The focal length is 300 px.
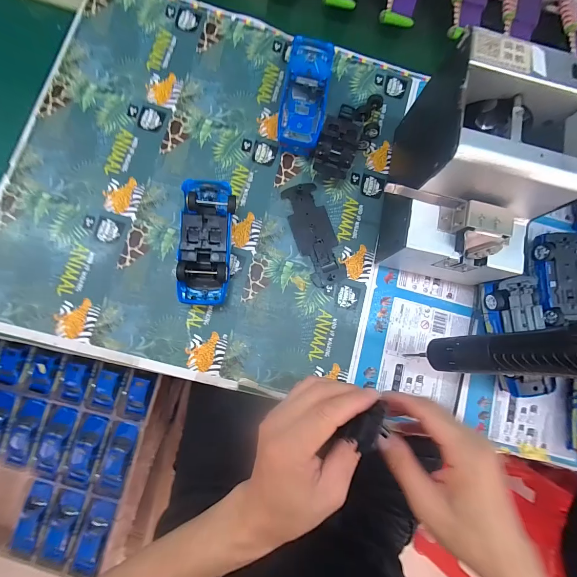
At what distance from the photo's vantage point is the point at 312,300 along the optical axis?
1.134 ft

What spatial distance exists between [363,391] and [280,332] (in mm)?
125

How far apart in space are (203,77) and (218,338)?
1.060 feet

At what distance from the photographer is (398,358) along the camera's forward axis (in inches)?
13.69

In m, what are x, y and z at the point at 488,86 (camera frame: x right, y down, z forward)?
(0.177, -0.178, 0.264)

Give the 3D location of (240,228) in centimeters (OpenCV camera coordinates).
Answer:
(-5.6, -7.1, 35.0)

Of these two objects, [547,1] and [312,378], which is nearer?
[312,378]

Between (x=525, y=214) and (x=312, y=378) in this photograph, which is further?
(x=525, y=214)

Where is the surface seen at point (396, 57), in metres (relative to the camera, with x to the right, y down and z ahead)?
(0.166, -0.354, 0.456)

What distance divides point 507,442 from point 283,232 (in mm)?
354

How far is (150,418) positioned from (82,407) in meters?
0.138

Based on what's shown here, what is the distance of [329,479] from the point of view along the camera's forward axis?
0.733ft

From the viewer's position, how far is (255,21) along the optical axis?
0.389 metres

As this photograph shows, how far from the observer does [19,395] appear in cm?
62.5

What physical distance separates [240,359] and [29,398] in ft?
1.956

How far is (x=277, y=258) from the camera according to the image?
1.148 ft

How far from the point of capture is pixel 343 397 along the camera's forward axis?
23.0cm

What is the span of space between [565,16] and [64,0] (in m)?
0.669

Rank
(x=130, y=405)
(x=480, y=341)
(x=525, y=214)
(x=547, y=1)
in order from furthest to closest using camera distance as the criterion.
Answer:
(x=130, y=405) → (x=547, y=1) → (x=525, y=214) → (x=480, y=341)

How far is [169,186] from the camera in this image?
348mm

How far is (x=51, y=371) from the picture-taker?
0.618 meters

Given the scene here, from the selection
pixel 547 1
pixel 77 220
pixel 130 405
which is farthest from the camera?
pixel 130 405

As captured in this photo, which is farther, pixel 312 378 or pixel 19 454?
pixel 19 454
